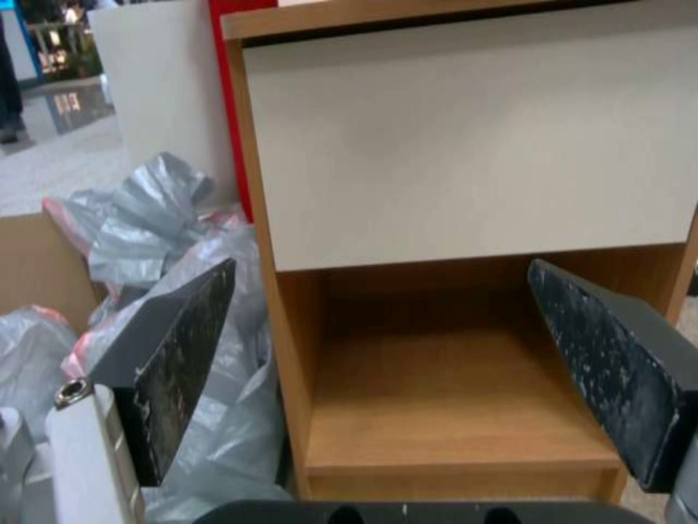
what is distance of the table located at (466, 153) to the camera 28.6 centimetres
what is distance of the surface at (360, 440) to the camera 45.5 centimetres
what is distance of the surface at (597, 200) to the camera 29.8 centimetres
